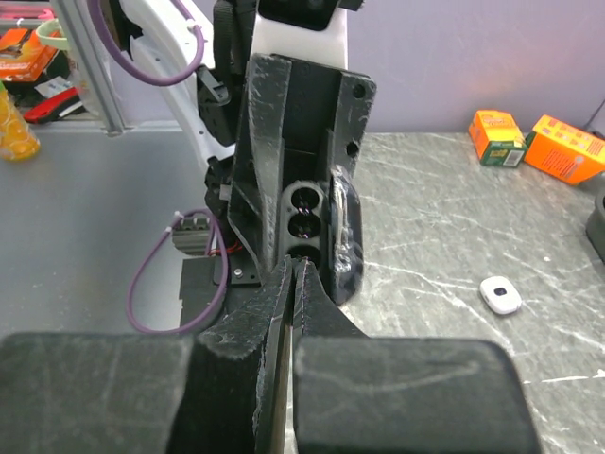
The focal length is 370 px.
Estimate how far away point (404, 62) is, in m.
0.700
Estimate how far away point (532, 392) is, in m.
0.450
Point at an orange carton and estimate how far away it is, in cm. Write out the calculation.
Pixel: (563, 151)
Endpoints: (555, 176), (577, 130)
Size in pixels = sqrt((577 - 555)^2 + (176 - 130)^2) = 51 px
True size: about 9.2 cm
Distance from the camera = focal length * true size / size in pixels = 370 * 9.2 / 51 = 66.7 cm
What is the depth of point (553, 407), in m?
0.440
